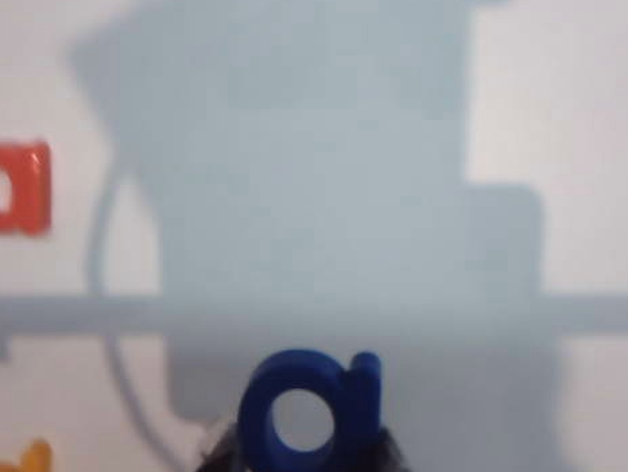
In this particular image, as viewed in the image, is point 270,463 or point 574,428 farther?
point 574,428

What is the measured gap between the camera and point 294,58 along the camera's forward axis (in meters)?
0.144

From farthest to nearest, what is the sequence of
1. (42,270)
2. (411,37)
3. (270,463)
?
(42,270)
(411,37)
(270,463)

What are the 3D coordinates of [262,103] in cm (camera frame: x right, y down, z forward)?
(-1.2, -3.2, 14.7)

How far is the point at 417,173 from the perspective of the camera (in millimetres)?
149

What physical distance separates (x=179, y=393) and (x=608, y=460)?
0.388ft

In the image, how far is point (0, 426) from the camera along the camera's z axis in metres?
0.174

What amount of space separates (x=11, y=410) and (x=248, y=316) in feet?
0.226

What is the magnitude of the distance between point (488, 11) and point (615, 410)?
0.110 meters

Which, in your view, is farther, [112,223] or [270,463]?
[112,223]

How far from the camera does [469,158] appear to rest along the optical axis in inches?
5.81

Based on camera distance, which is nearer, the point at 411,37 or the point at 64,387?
the point at 411,37

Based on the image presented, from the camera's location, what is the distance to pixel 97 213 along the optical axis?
0.157 meters

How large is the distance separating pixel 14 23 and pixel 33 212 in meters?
0.044

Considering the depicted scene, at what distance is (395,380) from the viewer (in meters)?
0.164

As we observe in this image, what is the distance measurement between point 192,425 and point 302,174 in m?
0.075

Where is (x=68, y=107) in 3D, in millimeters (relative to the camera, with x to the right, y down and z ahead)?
(-58, -31, 151)

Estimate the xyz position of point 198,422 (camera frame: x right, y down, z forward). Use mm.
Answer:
(-31, 50, 171)

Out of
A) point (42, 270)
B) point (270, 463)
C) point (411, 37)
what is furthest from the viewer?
point (42, 270)

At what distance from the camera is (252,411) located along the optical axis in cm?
10.2

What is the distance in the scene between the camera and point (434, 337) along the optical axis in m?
0.160

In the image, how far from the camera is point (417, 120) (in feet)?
0.479

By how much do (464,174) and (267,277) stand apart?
0.056m
